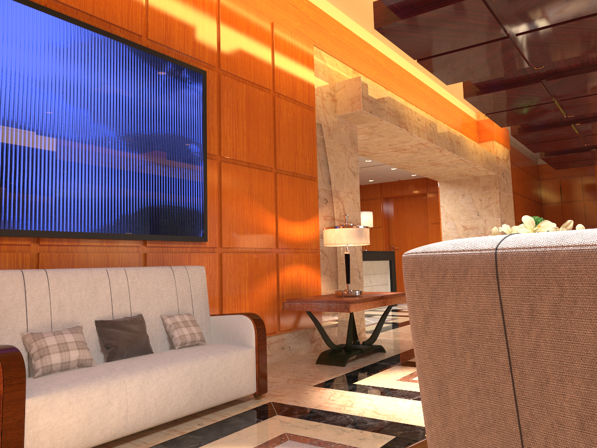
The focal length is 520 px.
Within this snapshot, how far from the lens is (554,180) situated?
662 inches

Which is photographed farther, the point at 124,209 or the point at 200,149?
the point at 200,149

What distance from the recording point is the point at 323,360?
15.8 ft

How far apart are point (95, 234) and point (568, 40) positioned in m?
5.24

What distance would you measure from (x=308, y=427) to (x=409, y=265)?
93.0 inches

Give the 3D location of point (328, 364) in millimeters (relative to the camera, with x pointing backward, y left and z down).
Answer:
(-4735, -275, 1480)

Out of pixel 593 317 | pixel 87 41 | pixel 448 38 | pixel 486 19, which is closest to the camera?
pixel 593 317

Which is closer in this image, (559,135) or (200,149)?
(200,149)

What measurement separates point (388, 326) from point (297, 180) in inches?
121

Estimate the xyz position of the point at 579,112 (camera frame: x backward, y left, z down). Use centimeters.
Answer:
(-849, -461, -149)

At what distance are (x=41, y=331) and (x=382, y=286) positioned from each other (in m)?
8.38

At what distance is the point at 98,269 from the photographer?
3.20 m

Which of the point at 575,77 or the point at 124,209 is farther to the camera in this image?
the point at 575,77

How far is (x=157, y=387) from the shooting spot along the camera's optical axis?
9.40 feet

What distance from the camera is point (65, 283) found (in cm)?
298

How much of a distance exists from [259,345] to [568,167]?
497 inches

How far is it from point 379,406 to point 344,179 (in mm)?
3459

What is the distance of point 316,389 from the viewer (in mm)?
3826

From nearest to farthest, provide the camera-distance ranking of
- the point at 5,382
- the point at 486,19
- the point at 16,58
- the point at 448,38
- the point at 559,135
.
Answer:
the point at 5,382 → the point at 16,58 → the point at 486,19 → the point at 448,38 → the point at 559,135

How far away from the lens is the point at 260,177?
4.97m

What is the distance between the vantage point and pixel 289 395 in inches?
145

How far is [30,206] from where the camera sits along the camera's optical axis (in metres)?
3.07

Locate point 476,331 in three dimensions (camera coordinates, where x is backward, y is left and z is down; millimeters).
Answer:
(-798, -275, 197)
